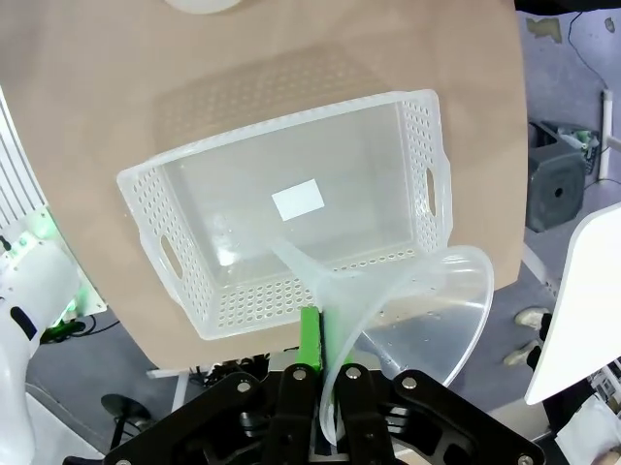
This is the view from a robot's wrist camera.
**Question:** Actual length of the white paper square located at x=301, y=199, please. Use inches. Digits only.
**Answer:** 2.0

